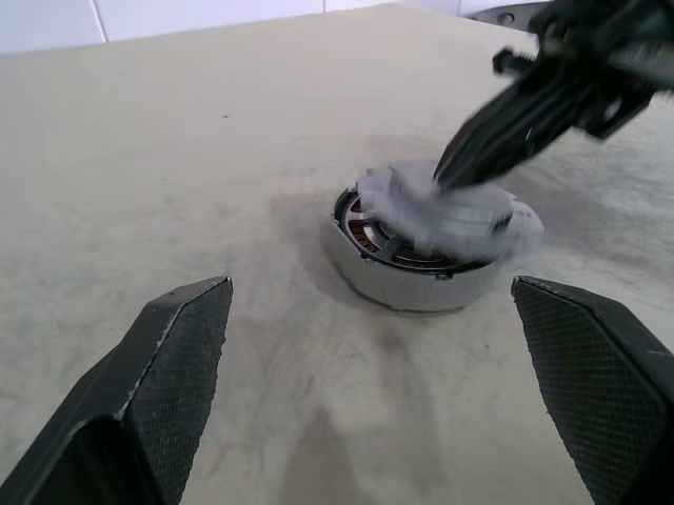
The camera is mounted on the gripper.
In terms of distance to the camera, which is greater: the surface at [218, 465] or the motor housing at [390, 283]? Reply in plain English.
The motor housing at [390, 283] is the farther one.
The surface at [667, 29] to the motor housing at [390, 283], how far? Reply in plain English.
I get 13.6 cm.
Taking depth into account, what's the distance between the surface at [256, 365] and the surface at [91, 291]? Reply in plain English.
About 9.7 cm apart.
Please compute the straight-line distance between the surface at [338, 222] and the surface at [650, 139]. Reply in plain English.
Straight line: 31.7 cm.
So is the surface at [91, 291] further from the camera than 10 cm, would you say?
Yep
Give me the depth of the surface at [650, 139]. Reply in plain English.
The surface at [650, 139] sits about 34.9 cm away.
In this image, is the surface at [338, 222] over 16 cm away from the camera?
Yep
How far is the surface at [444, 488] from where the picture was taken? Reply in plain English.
About 13.6 cm.
